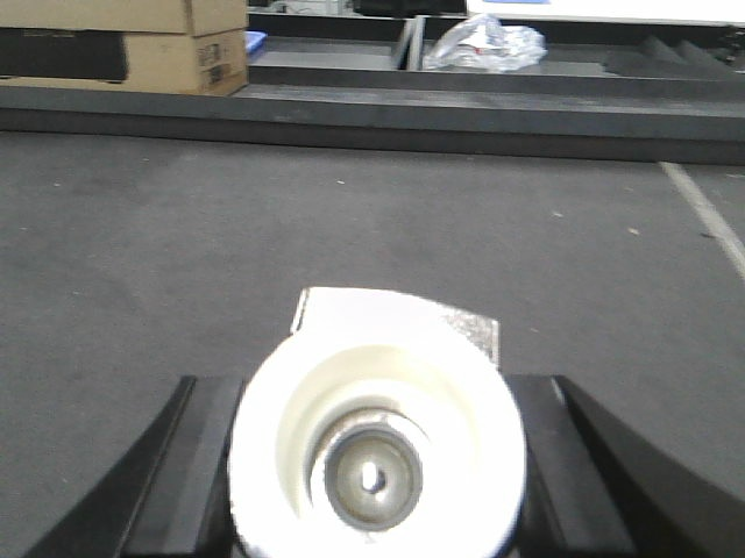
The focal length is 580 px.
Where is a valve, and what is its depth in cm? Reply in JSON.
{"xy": [375, 446], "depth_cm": 10.3}
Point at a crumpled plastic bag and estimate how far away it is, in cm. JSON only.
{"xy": [483, 44], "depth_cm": 160.1}
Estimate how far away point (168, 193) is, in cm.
85.4
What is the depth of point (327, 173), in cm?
91.1
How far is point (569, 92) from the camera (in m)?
1.201
